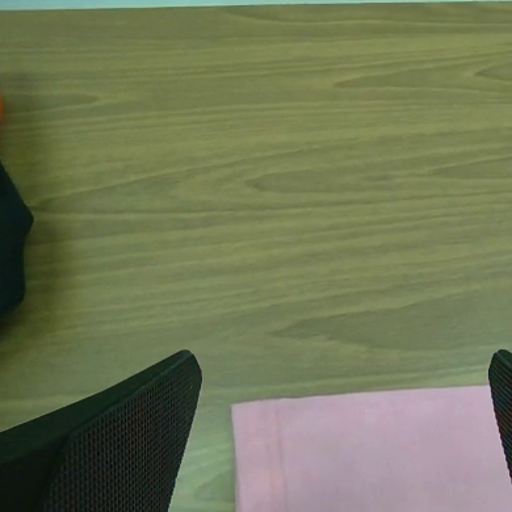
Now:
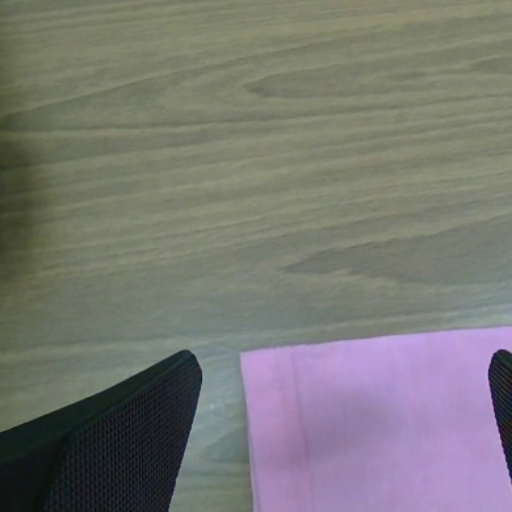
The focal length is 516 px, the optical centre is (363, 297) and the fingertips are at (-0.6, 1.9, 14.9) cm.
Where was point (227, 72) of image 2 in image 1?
[231, 170]
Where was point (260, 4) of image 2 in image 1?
[261, 117]
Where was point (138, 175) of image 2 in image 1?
[152, 251]
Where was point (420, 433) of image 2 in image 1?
[387, 480]
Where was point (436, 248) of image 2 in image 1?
[401, 320]
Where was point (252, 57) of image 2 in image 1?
[253, 159]
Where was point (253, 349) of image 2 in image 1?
[243, 402]
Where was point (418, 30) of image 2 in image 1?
[389, 142]
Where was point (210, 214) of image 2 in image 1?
[211, 286]
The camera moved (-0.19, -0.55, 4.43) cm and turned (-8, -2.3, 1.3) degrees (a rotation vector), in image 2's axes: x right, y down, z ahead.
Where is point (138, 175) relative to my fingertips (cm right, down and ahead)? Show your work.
Same point in image 1: (152, 251)
Lens distortion: small
With the camera's turn undone = (152, 251) rotated by (8, 2.3, -1.3) degrees = (170, 183)
Parallax in x = 170 - 138 = 32 px
Pixels from centre = 170 - 363 = -193 px
Depth = (focal length * move right - pixels from centre * move ahead) / parallax = (516 * (-0.19) - (-193) * 4.43) / 32 = (-98.04 - (-854.99)) / 32 = 756.95 / 32 = 23.7 cm
Right of the camera = (x - centre x) * depth / focal length = (138 - 363) * 23.7 / 516 = -10.3 cm
Down from the camera = (y - centre y) * depth / focal length = (175 - 297) * 23.7 / 516 = -5.6 cm
From the fingertips = (right, down, depth) - fingertips = (-10.3, -5.6, 23.7) - (-0.6, 1.9, 14.9) = (-9.7, -7.5, 8.8) cm
If I closed now, would that point be between the fingertips? no
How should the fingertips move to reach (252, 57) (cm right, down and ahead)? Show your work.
Same point in image 1: (253, 159)
Lens distortion: small, but the parallax is too slight for a reliable depth
Estimated depth ~ 25.5 cm
Right of the camera = (x - centre x) * depth / focal length = (252 - 363) * 25.5 / 516 = -5.5 cm
Down from the camera = (y - centre y) * depth / focal length = (57 - 297) * 25.5 / 516 = -11.9 cm
From the fingertips = (right, down, depth) - fingertips = (-5.5, -11.9, 25.5) - (-0.6, 1.9, 14.9) = (-4.9, -13.8, 10.6) cm
If I closed now, would that point be between the fingertips? no
